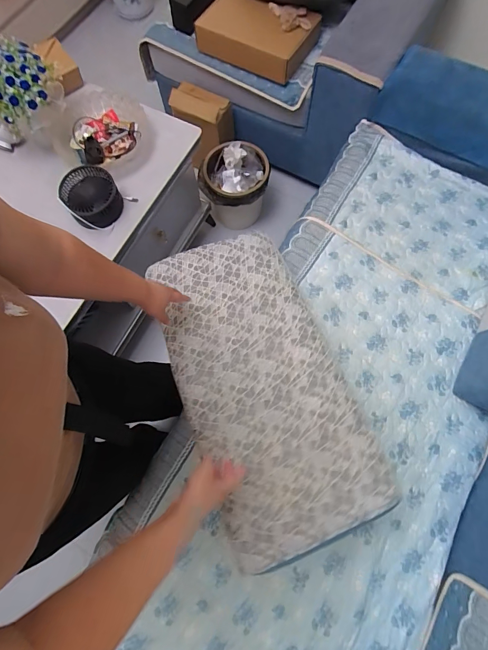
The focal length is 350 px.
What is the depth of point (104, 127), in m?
1.00
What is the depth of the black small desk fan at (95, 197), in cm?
98.6
